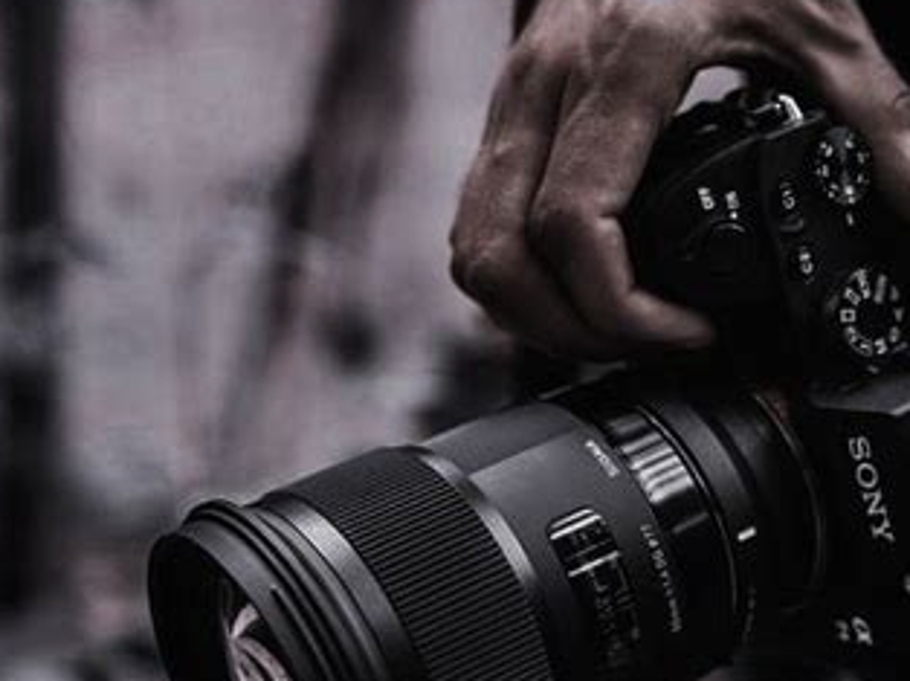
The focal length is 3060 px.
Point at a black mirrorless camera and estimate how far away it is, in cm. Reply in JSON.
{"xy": [612, 520], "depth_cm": 68.5}
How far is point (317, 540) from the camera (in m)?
0.647
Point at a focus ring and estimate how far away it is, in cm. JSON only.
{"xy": [450, 615], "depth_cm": 65.4}
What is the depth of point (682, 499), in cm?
69.8
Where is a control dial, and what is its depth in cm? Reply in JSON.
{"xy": [867, 314], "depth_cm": 72.5}
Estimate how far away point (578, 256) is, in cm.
68.1
